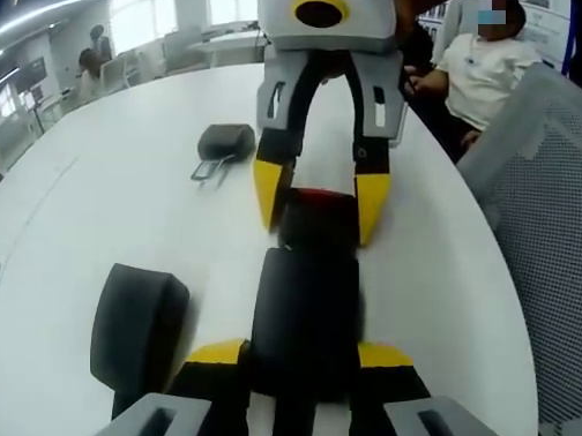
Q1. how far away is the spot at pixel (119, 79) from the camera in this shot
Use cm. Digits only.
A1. 221.4

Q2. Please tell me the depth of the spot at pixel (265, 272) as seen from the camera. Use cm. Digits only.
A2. 12.4

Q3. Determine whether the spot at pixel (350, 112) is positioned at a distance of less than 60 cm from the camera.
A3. Yes

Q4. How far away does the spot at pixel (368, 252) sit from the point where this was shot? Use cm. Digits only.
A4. 16.7

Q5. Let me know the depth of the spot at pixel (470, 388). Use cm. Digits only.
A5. 9.3

